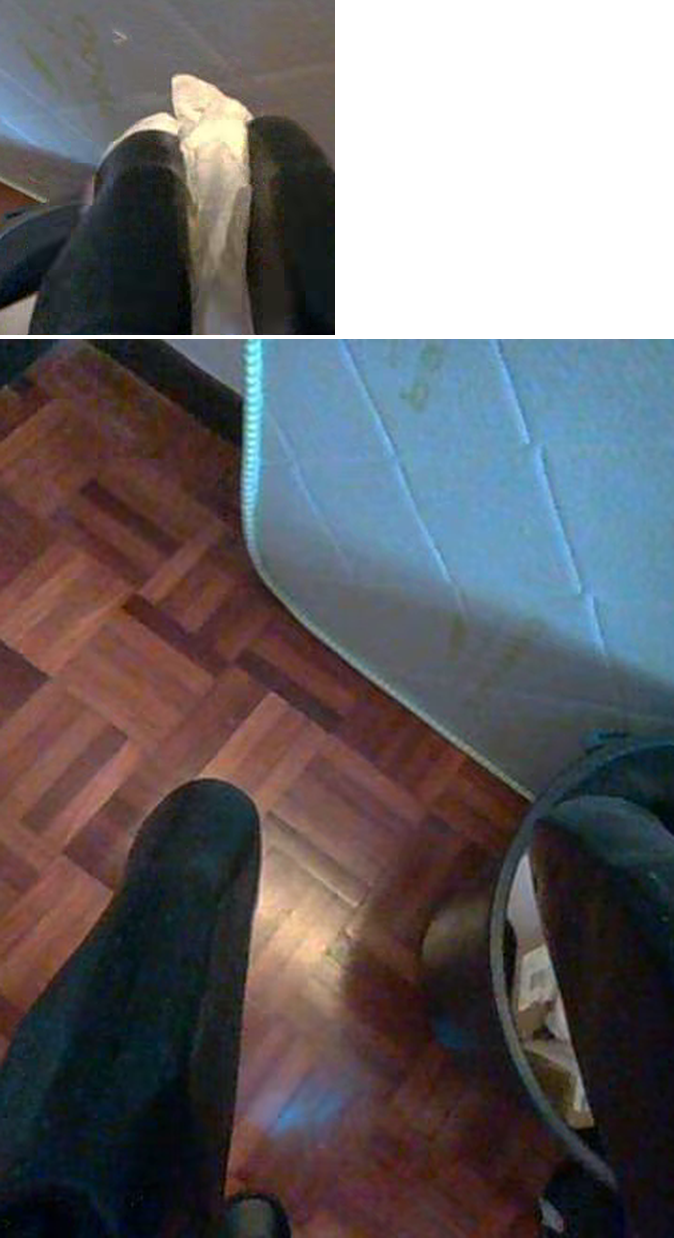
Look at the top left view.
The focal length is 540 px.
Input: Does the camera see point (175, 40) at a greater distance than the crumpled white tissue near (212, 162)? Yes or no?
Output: yes
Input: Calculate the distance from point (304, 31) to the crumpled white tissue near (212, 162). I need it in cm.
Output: 15.1 cm
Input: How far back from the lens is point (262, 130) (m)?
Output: 0.086 m
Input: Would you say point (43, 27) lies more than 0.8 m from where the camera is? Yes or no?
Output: no
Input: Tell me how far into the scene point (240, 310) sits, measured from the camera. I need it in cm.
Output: 8.4 cm
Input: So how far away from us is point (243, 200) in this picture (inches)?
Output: 3.2 in
